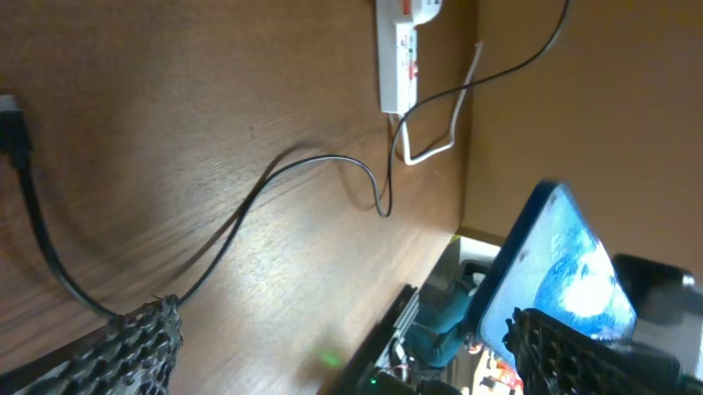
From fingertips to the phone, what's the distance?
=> ~11.0 centimeters
